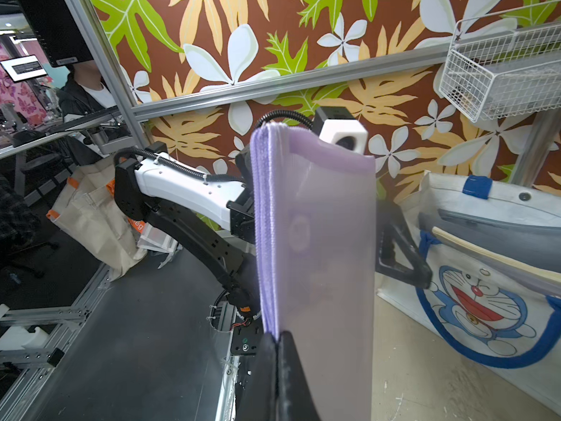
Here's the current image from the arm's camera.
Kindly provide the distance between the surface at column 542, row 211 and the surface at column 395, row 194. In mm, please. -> approximately 366 mm
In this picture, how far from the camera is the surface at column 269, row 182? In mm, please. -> approximately 87 mm
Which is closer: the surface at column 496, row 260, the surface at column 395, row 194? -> the surface at column 496, row 260
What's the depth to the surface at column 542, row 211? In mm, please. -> approximately 409 mm
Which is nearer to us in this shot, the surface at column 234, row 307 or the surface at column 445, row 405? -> the surface at column 445, row 405
